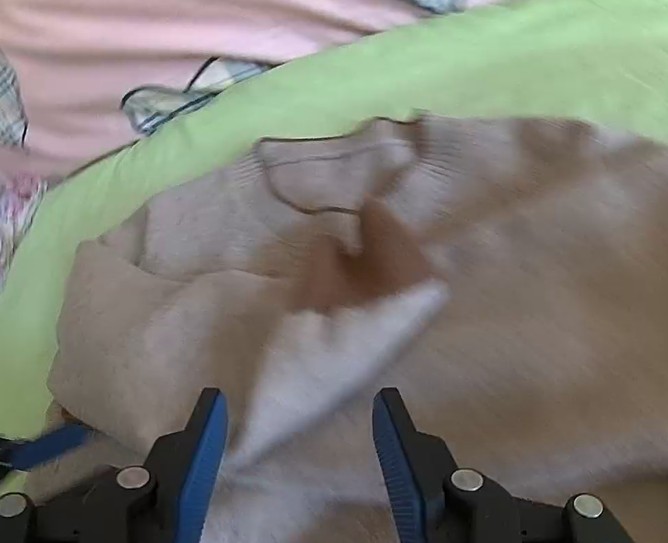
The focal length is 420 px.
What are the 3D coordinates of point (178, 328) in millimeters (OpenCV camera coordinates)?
(-94, 34, 242)

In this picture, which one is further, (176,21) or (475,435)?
(176,21)

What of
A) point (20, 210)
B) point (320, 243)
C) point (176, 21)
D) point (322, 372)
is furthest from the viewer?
point (20, 210)

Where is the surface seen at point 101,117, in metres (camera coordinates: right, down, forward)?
(-0.297, -0.204, 0.462)

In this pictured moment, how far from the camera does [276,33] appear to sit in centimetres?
38.7

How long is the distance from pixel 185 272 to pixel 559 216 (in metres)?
0.261

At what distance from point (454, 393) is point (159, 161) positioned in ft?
1.328

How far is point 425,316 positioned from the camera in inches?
8.38

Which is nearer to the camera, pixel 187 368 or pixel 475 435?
pixel 475 435

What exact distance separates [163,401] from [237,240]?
137mm

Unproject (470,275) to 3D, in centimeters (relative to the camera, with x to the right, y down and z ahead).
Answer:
(7.2, 0.2, 21.4)

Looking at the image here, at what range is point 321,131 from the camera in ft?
1.149

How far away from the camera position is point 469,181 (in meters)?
0.252

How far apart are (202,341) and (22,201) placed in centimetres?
59.1

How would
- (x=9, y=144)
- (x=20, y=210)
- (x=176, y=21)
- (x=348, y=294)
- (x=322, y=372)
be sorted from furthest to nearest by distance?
1. (x=20, y=210)
2. (x=9, y=144)
3. (x=176, y=21)
4. (x=348, y=294)
5. (x=322, y=372)

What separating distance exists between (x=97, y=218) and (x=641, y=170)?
0.518m

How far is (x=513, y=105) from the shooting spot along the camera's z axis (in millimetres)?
279

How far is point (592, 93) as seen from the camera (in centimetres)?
25.0

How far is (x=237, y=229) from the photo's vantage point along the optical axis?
1.024 ft

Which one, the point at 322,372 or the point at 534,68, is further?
the point at 534,68

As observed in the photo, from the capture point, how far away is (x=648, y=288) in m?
0.156

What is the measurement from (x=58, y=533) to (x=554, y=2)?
470mm

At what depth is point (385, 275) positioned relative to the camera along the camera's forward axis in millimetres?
230
